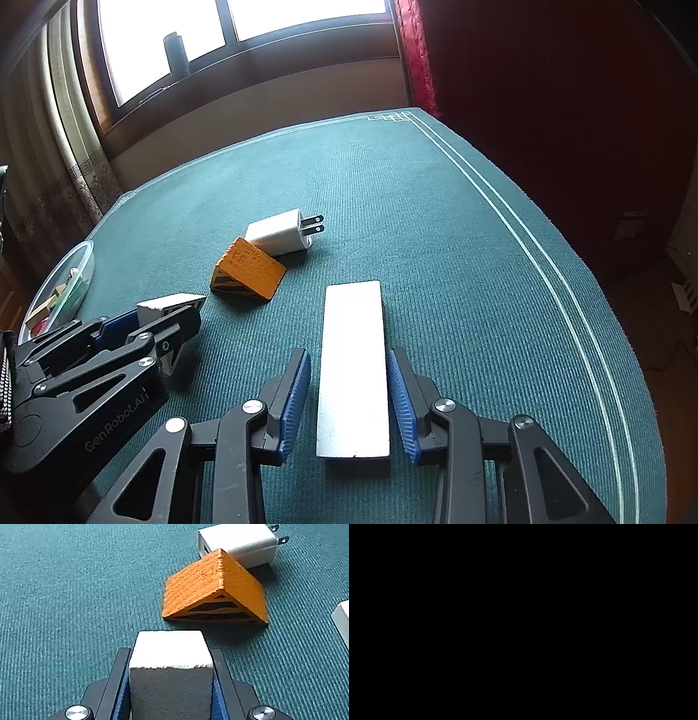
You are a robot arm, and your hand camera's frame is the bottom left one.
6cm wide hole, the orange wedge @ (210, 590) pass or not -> Yes.
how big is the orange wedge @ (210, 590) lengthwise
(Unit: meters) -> I'd say 0.057m.
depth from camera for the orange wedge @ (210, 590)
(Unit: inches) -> Roughly 5.6in.
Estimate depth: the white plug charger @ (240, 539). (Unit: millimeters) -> Somewhere near 171mm.
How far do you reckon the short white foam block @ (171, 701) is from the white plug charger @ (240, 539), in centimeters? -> approx 10.7cm
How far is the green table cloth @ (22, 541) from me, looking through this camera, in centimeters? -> 20.9cm or so.
